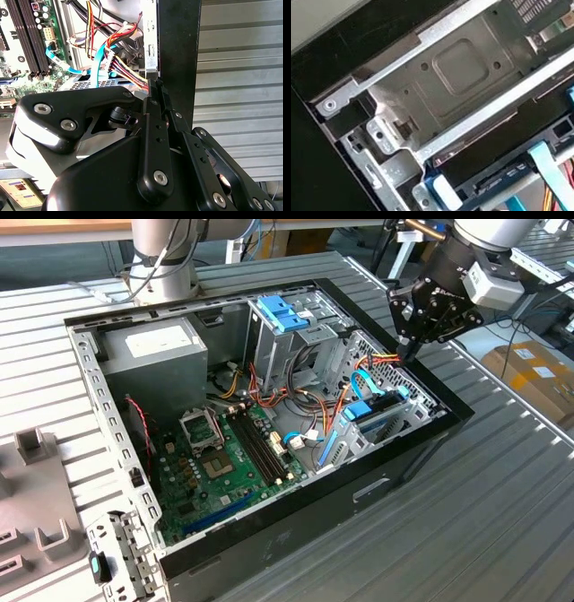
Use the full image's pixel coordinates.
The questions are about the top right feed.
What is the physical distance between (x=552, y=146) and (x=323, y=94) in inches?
4.02

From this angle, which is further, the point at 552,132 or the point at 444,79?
the point at 444,79

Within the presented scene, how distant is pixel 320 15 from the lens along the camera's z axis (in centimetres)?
34.7

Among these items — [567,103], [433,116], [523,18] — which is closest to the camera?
[567,103]

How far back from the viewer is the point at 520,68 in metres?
0.339

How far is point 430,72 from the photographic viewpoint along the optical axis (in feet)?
1.118

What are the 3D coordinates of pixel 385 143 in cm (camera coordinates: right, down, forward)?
(-2.1, 1.7, 18.6)

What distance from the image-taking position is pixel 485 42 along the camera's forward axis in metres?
0.341

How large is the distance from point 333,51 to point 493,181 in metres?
0.090

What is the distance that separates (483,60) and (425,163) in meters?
0.167

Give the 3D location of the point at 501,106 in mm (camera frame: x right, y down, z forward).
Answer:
(31, 1, 190)

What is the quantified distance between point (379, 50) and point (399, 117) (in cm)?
8.4

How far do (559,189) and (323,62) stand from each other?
0.111 m

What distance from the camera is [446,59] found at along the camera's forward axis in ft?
1.120

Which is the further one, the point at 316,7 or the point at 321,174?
the point at 316,7

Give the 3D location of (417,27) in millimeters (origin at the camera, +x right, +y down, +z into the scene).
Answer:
(-6, -31, 172)

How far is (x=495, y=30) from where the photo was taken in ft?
1.117

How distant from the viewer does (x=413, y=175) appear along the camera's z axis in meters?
0.193

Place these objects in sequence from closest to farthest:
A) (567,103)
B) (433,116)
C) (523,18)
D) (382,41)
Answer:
(382,41) < (567,103) < (523,18) < (433,116)

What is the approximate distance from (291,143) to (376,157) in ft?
0.125

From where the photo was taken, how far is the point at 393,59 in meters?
0.178

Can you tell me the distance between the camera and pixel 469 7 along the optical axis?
0.580ft

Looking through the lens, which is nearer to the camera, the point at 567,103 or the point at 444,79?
the point at 567,103
